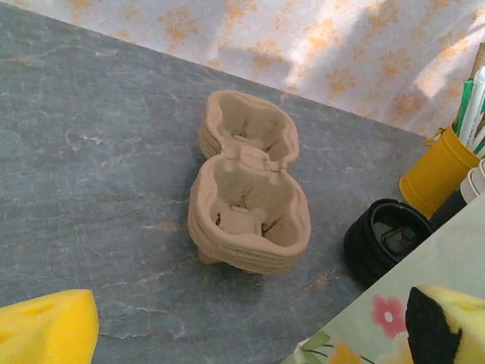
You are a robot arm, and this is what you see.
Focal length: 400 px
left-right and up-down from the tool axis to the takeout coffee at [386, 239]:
right 14.4 centimeters, down 18.5 centimeters
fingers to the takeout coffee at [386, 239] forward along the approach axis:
27.4 centimeters
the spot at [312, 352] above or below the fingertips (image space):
below
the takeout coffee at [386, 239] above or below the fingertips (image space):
above
